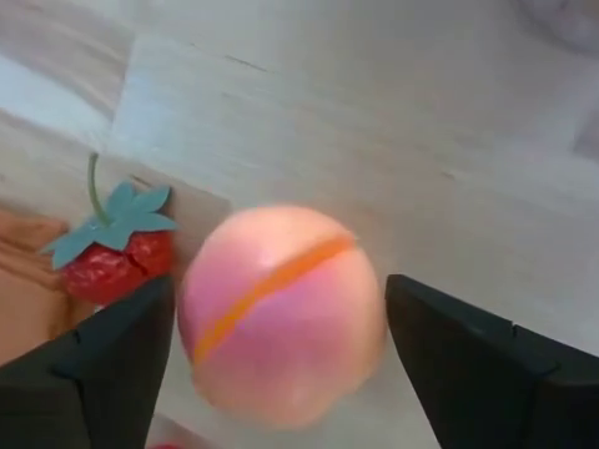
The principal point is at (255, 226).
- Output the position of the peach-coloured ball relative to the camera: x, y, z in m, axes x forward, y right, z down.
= 0.101, 0.010, 0.033
